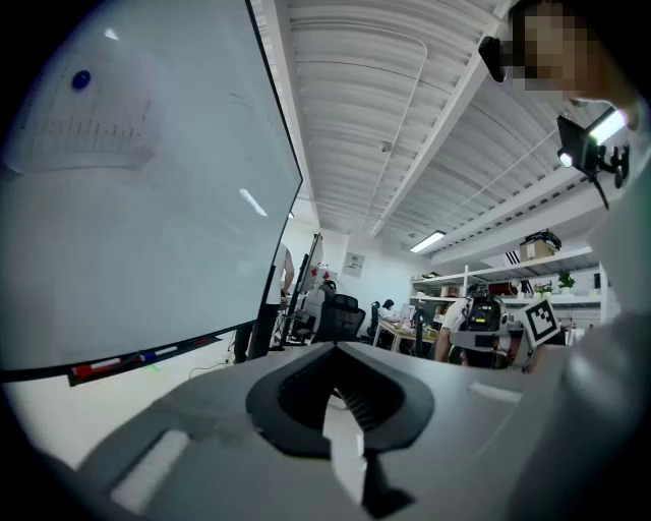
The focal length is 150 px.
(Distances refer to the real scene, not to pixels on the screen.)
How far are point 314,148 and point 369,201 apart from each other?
132.3cm

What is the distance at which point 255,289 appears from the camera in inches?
25.40

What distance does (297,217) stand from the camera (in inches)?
158.77

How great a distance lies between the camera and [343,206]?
9.902 ft

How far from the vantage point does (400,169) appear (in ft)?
5.993

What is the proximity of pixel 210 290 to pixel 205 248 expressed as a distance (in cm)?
12.8

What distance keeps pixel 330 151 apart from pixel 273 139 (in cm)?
186.0

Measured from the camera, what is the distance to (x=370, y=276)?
3286 mm

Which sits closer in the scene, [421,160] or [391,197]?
[421,160]

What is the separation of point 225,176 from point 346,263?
10.405 feet

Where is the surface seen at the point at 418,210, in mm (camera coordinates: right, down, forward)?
(1626, -917, 2398)

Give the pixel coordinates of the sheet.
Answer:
(86, 123)

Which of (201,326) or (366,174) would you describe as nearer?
(201,326)

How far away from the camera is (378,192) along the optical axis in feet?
7.811

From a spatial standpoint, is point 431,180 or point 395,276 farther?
point 395,276

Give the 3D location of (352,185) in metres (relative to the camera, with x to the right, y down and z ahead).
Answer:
(0.448, -1.309, 2.452)

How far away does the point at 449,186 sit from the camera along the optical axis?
5.680ft

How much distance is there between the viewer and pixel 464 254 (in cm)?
230.8
